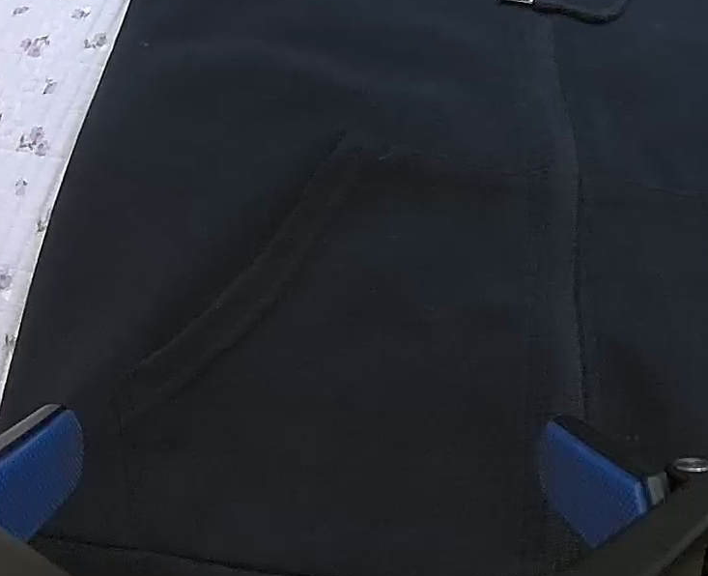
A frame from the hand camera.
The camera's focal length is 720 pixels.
how far between the spot at pixel 261,103 and the spot at pixel 353,426
Options: 12.1 cm | 18.2 cm
Answer: 18.2 cm
Looking at this photo, what's the depth of the spot at pixel 703,306?
Options: 35.3 cm | 18.0 cm
Answer: 35.3 cm
Taking depth into account, what's the distance between the spot at pixel 517,240 and the spot at pixel 178,152?
Options: 12.8 cm | 18.0 cm
Answer: 18.0 cm
Which is closer to where the photo was taken from, the spot at pixel 178,152 or the spot at pixel 676,86?
Options: the spot at pixel 178,152 | the spot at pixel 676,86
Answer: the spot at pixel 178,152
